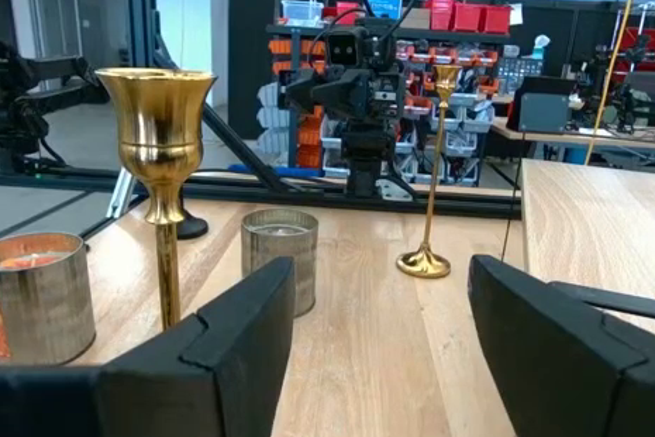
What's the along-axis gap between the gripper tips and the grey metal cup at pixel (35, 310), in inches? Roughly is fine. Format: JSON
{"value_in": 8}
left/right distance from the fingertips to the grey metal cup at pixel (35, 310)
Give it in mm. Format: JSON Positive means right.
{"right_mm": -239}
